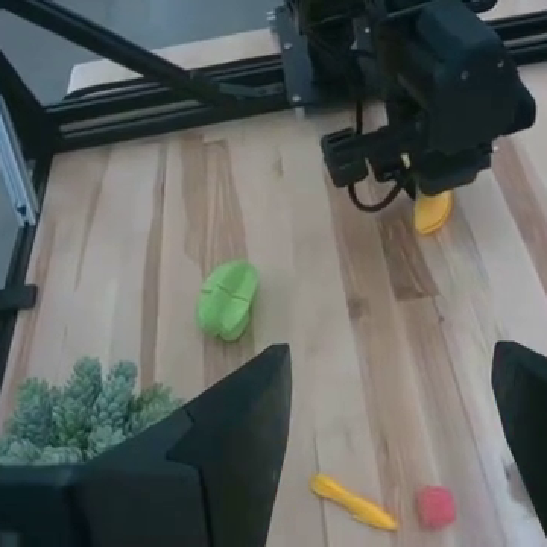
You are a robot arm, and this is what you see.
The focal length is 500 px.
(1) Would pulling the yellow banana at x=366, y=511 to the right bring it closer to the centre of the photo? Return JSON.
Solution: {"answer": "no"}
(2) The yellow banana lands on which side, left or right, if the image is flipped side-to-side? Return JSON.
Solution: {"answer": "left"}
